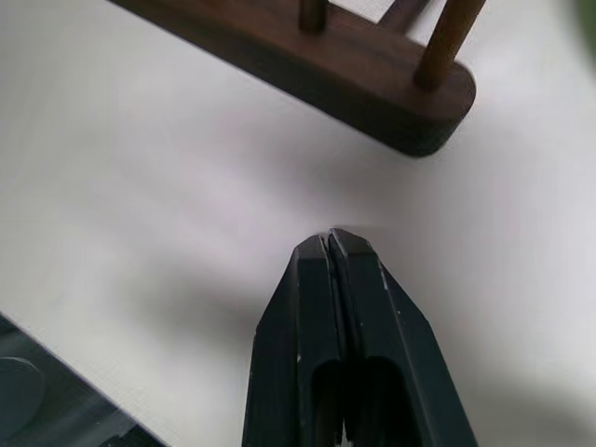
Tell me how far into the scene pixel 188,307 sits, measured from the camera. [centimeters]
It's roughly 10.8cm from the lens.
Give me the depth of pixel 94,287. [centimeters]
About 11.1cm.
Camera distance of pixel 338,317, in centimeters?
Roughly 6.7cm from the viewpoint.
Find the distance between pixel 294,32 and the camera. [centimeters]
The depth is 12.0cm.
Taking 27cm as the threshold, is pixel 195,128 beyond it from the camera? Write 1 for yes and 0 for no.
0
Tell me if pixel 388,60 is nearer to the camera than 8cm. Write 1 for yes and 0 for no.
0
